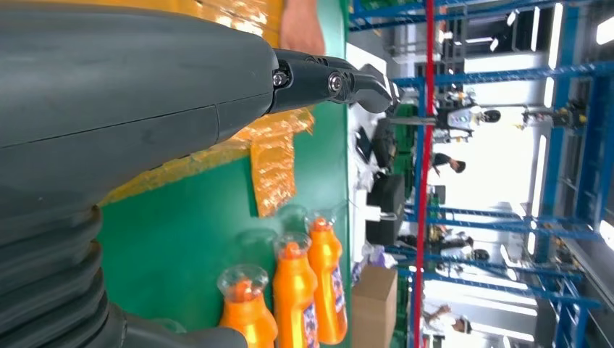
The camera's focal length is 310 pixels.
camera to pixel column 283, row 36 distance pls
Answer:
491 millimeters
